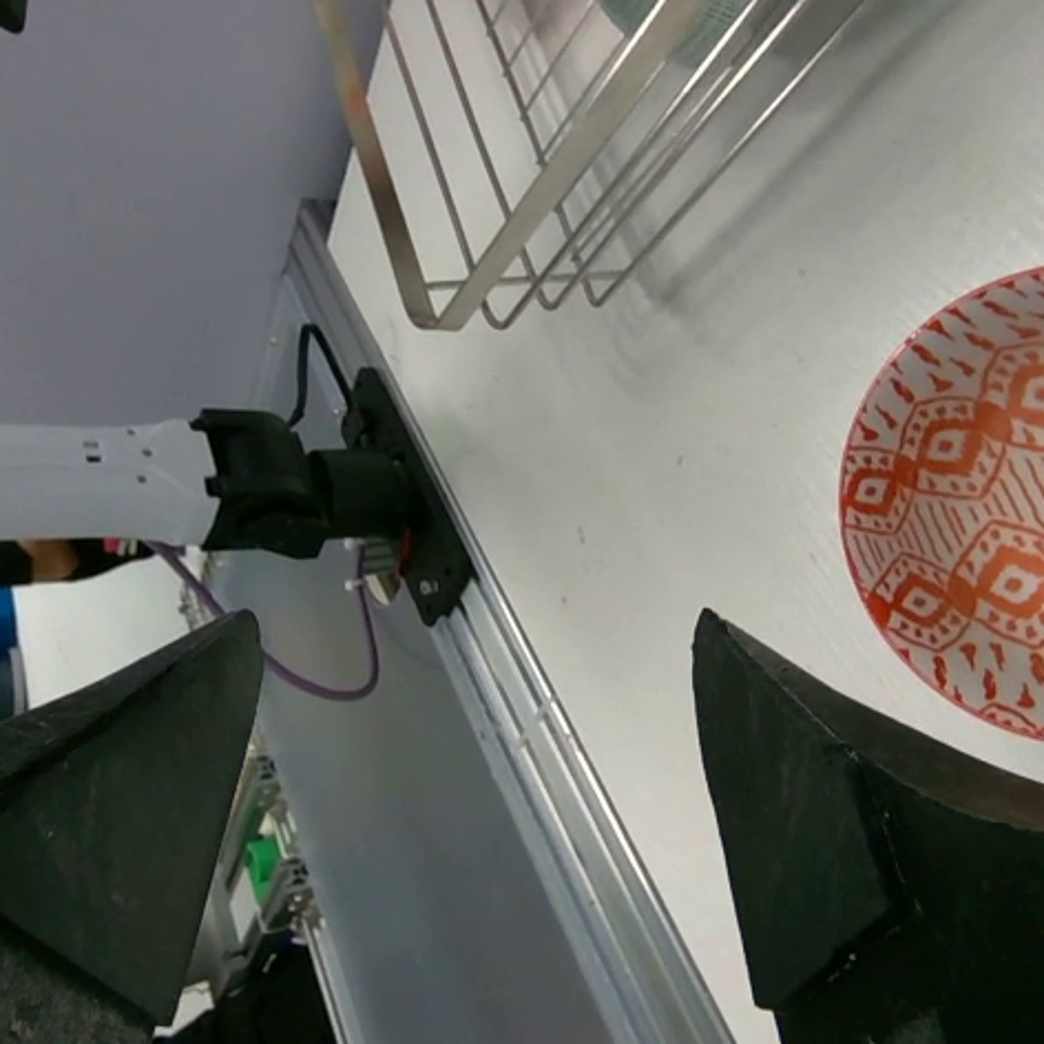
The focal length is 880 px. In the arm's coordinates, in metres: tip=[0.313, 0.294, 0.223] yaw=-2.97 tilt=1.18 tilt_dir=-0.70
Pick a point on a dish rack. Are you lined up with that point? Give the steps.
Dish rack: at (675, 98)
Where the gripper would land, going straight down: (1040, 559)
Error right in the picture ~ -0.165 m
Error up in the picture ~ 0.183 m
Picture right, in the arm's axes = (cos(yaw), sin(yaw)) = (cos(-2.97), sin(-2.97)) = (-0.985, -0.171)
Picture up, in the arm's axes = (-sin(yaw), cos(yaw)) = (0.171, -0.985)
Move = error right * picture right + error up * picture up = -0.165 * (-0.985, -0.171) + 0.183 * (0.171, -0.985) = (0.194, -0.152) m
Target = tip + move = (0.313, 0.294) + (0.194, -0.152) = (0.507, 0.142) m
Length of the move = sqrt(0.194**2 + (-0.152)**2) = 0.246 m
Lined up (within 0.02 m)? 0.246 >= 0.02, so no
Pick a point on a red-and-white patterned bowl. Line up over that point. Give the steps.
Red-and-white patterned bowl: at (1020, 470)
Where the gripper would land, going straight down: (1040, 559)
Error right in the picture ~ -0.006 m
Error up in the picture ~ 0.025 m
Picture right, in the arm's axes = (cos(yaw), sin(yaw)) = (cos(-2.97), sin(-2.97)) = (-0.985, -0.171)
Picture up, in the arm's axes = (-sin(yaw), cos(yaw)) = (0.171, -0.985)
Move = error right * picture right + error up * picture up = -0.006 * (-0.985, -0.171) + 0.025 * (0.171, -0.985) = (0.010, -0.024) m
Target = tip + move = (0.313, 0.294) + (0.010, -0.024) = (0.323, 0.270) m
Length of the move = sqrt(0.010**2 + (-0.024)**2) = 0.026 m
Lined up to begin with (within 0.02 m)? 0.026 >= 0.02, so no
